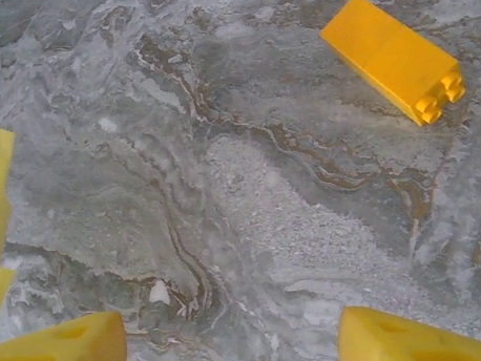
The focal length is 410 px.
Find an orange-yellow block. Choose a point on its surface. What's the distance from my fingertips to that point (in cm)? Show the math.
Where the fingertips would meet: pixel (232, 329), depth ≈ 9.3 cm
Orange-yellow block: pixel (410, 69), depth ≈ 21.4 cm
Forward = object depth − fingertip depth = 21.4 − 9.3 = 12.1 cm
Right of the fingertips ≈ 9.4 cm
Down from the fingertips ≈ -9.1 cm
Distance = √(forward² + right² + down²) = √(12.1² + 9.4² + (-9.1)²) = 17.8 cm
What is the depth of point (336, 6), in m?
0.29
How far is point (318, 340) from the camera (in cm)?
24.1
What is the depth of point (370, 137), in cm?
25.2
